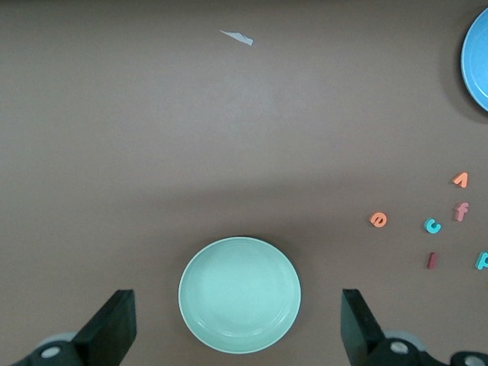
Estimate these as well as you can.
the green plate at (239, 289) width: 19.7 cm
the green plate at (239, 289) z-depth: 58.1 cm
